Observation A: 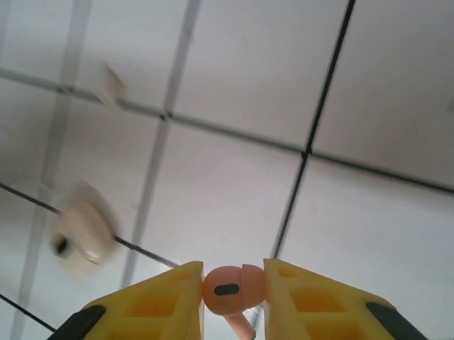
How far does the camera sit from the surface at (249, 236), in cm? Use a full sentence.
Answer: From where the picture was taken, the surface at (249, 236) is about 17.9 cm away.
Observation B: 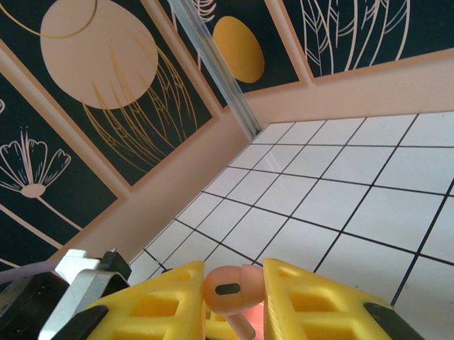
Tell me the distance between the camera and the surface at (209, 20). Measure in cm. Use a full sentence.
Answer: The surface at (209, 20) appears at a camera distance of 72.6 cm.
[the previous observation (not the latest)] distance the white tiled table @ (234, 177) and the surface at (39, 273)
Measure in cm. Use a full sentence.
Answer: The straight-line distance between the white tiled table @ (234, 177) and the surface at (39, 273) is 19.9 cm.
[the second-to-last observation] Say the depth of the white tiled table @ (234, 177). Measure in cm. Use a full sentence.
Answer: The white tiled table @ (234, 177) sits 18.2 cm from the camera.
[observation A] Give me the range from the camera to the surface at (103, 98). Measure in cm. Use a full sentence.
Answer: From the lens, the surface at (103, 98) is about 21.4 cm away.
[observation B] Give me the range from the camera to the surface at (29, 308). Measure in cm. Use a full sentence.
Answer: The surface at (29, 308) sits 21.4 cm from the camera.
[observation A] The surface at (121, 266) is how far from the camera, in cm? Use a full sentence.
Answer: The surface at (121, 266) sits 21.3 cm from the camera.
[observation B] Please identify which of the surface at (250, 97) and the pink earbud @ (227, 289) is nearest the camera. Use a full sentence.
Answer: Comparing the surface at (250, 97) with the pink earbud @ (227, 289), the nearer to the camera is the pink earbud @ (227, 289).
